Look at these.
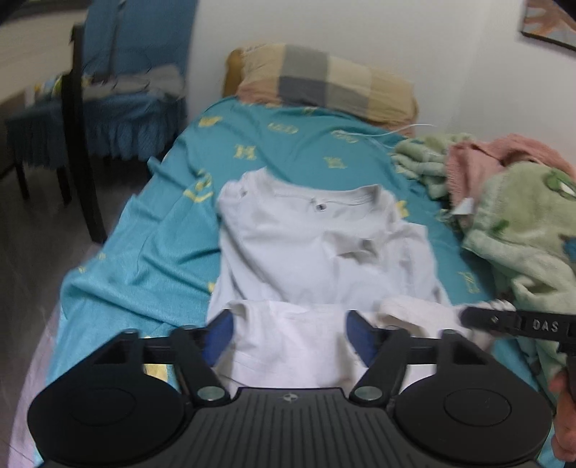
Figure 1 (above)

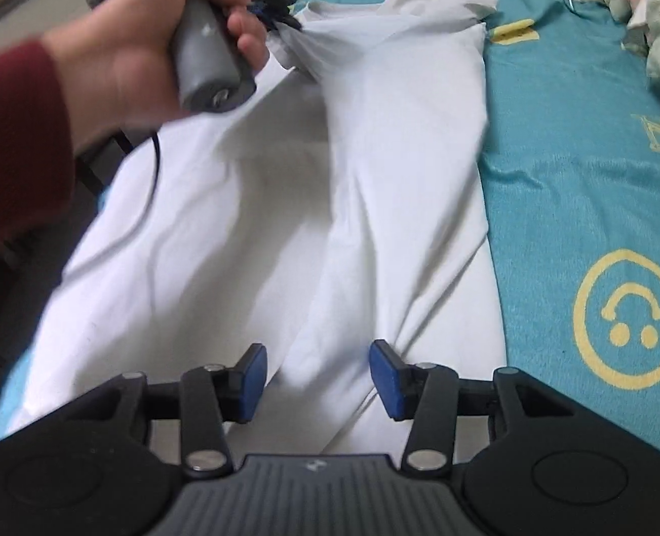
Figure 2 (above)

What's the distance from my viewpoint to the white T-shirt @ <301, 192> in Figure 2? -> The depth is 0.248 metres.
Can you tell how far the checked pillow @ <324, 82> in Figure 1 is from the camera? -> 0.811 metres.
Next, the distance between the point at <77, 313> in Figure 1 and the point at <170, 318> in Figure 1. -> Around 0.122 metres, point to point.
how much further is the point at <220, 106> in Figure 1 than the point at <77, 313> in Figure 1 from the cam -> It's 0.520 metres farther away.
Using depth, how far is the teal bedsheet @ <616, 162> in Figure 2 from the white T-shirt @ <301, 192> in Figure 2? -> About 0.220 metres apart.
